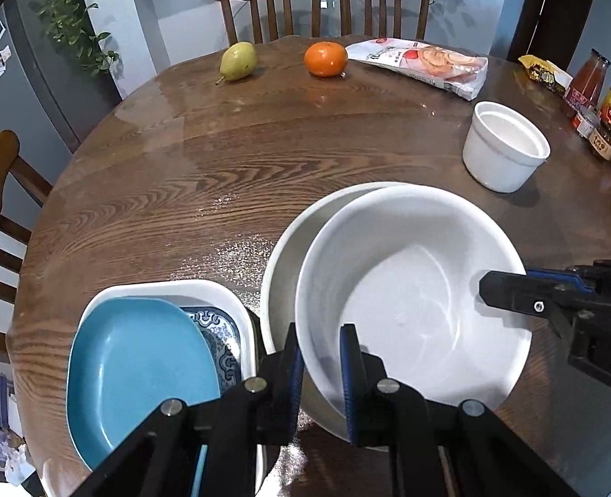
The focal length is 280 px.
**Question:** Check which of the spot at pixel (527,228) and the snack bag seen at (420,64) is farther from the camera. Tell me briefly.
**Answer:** The snack bag seen at (420,64), it's more distant.

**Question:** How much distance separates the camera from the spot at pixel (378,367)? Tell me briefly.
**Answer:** Maybe 8.8 cm.

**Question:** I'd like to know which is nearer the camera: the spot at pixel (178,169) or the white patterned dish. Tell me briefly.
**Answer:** The white patterned dish is closer.

